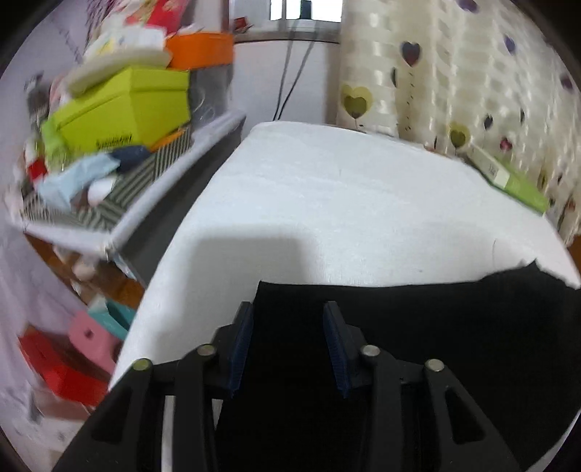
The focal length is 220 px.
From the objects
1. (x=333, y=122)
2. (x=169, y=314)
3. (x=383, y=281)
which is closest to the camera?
(x=169, y=314)

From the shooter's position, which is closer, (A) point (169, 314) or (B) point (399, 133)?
(A) point (169, 314)

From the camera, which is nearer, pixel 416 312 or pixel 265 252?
pixel 416 312

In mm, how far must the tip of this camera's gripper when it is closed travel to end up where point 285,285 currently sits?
14

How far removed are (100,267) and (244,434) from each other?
1.926ft

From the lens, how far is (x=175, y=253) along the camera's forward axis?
0.15 metres

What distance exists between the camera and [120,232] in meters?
0.19

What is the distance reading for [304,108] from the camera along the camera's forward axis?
474 mm

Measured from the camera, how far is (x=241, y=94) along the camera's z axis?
46.7 cm

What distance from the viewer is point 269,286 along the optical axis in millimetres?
132

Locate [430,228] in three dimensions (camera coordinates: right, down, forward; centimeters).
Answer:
(14.1, -2.0, 18.6)

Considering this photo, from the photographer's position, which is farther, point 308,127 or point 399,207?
point 308,127

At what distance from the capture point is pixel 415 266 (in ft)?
0.51

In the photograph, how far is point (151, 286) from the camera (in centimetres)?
13.5

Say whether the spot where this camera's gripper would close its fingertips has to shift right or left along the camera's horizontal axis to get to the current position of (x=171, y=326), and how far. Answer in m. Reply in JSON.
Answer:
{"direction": "left", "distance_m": 0.069}

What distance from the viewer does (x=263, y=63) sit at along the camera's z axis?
397mm

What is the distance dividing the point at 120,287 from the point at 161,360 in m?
0.45

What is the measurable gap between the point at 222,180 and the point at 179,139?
0.477 feet

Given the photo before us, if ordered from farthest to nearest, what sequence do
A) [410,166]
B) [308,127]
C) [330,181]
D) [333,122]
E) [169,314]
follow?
[333,122] > [308,127] > [410,166] > [330,181] > [169,314]

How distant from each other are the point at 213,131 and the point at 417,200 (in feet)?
1.24

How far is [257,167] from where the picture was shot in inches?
9.49

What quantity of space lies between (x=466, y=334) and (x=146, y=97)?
1.389ft

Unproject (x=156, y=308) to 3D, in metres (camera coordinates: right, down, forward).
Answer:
(-0.084, 0.038, 0.123)

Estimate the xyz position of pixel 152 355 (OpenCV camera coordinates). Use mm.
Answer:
(-78, 62, 102)

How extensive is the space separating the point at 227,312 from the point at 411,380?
10.4cm

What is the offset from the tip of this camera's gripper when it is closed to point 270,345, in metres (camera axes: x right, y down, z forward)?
(-0.008, 0.016, -0.021)

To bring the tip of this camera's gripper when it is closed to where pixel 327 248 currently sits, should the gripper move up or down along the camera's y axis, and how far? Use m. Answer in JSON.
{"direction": "up", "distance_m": 0.035}
